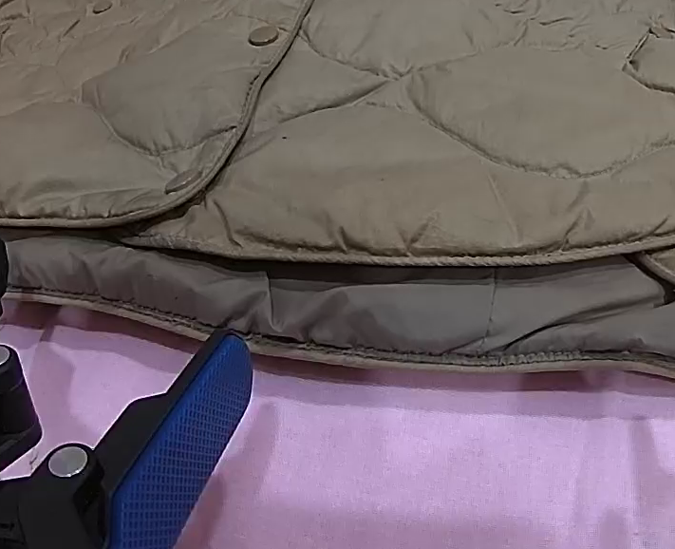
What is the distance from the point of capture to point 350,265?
167 millimetres

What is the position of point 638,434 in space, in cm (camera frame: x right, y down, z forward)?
(8.0, 4.8, 14.4)

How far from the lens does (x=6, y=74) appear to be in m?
0.277

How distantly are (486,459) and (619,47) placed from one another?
7.74 inches

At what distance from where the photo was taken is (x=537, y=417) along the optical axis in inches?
6.06

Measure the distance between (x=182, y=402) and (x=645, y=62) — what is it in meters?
0.232

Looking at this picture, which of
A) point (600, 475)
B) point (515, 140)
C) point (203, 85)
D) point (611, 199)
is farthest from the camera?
point (203, 85)

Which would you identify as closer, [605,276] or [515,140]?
[605,276]

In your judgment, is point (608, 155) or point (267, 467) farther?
point (608, 155)

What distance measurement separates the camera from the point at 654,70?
21.6cm

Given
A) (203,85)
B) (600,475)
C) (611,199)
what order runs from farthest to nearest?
(203,85) > (611,199) > (600,475)

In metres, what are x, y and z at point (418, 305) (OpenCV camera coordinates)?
(0.021, 0.008, 0.152)

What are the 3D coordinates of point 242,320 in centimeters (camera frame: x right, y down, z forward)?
(-2.6, 1.3, 16.0)

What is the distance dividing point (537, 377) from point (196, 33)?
0.200 meters

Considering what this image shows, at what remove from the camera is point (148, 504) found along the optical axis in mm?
84

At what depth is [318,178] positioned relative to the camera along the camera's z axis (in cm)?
18.0

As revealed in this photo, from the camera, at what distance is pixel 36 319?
19.2cm

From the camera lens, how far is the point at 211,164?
0.187 m

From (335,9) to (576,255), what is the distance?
15.9cm

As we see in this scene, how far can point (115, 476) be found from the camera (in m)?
0.080

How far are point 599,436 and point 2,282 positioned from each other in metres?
0.174

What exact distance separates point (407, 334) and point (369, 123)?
8.5 centimetres
